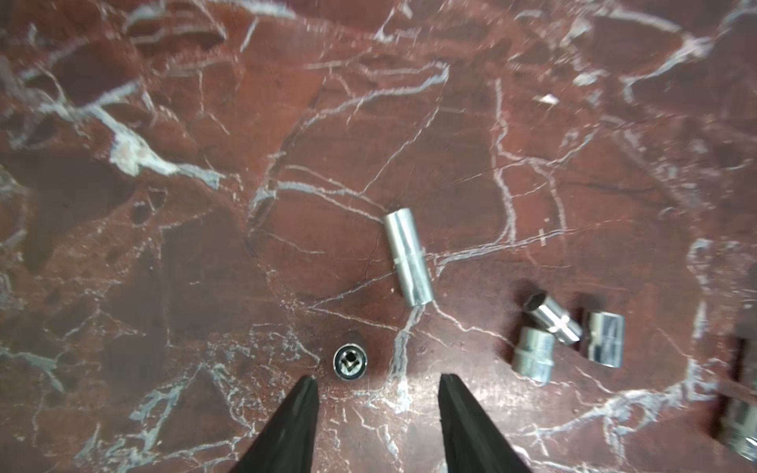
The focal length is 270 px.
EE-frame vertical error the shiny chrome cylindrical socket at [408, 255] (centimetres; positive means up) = +1.7
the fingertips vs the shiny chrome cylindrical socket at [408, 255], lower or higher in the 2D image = lower
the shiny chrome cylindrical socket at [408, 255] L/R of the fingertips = right
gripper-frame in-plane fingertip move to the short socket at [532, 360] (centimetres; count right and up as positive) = (+8.0, -2.8)
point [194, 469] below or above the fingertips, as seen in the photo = below
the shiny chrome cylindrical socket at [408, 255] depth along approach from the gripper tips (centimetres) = 5.7
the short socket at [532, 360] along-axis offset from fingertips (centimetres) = 3.2
